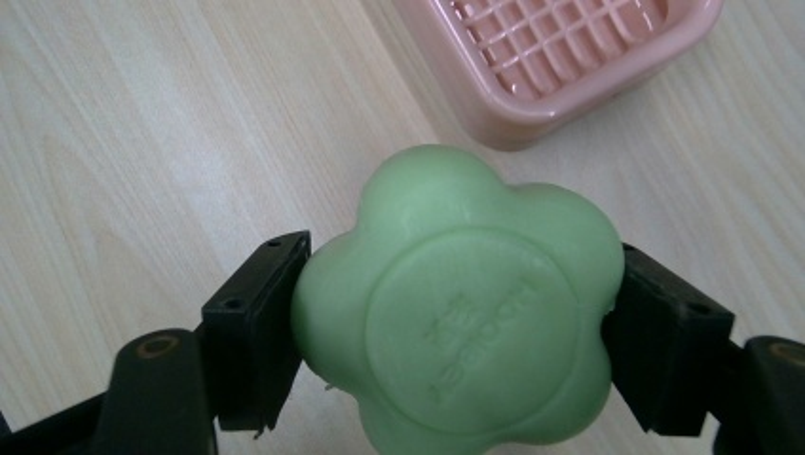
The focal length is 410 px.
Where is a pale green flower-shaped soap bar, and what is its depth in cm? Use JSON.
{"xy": [454, 298], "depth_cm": 6.9}
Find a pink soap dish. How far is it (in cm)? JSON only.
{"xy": [532, 59], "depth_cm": 14.2}
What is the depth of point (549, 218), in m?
0.074
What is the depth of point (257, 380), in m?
0.068
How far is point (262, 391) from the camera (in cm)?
7.0
